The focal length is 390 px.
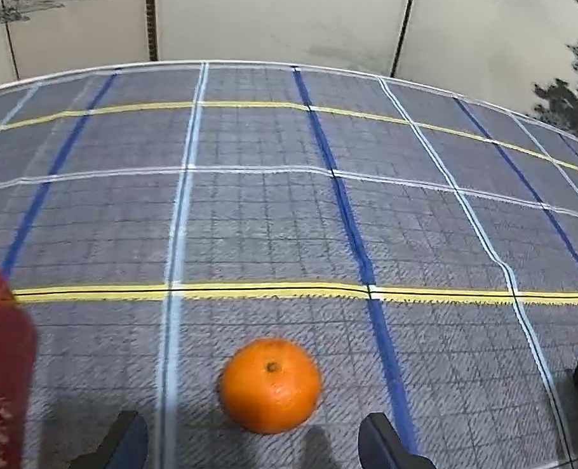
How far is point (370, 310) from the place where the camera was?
19.4 cm

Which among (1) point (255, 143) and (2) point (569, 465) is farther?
(1) point (255, 143)

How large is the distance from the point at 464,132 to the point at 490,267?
207 mm

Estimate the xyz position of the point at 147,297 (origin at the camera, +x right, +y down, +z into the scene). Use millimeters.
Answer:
(-70, 30, 182)

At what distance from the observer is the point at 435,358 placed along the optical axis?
17.9 cm

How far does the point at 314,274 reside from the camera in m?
0.206

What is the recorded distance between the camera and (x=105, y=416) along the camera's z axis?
136 millimetres

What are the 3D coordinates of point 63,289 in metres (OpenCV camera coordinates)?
(-0.118, 0.024, 0.179)

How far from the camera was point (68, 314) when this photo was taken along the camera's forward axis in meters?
0.169

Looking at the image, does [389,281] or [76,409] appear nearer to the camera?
[76,409]

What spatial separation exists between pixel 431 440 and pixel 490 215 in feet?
0.634

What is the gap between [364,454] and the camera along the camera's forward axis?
0.326 feet

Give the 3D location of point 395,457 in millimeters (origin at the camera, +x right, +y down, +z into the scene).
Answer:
(28, 54, 83)

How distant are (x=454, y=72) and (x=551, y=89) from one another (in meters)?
0.233

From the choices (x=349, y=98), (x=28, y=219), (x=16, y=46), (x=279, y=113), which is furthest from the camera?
(x=16, y=46)

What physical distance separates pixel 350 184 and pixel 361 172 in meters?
0.021

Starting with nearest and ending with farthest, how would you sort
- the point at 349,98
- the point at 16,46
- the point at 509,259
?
the point at 509,259, the point at 349,98, the point at 16,46

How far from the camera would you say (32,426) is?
0.410 feet

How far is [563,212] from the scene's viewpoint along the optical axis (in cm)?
31.5

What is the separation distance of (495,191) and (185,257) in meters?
0.261

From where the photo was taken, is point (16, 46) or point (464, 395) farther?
point (16, 46)

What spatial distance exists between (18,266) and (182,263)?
10.0 cm

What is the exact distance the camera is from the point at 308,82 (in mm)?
409
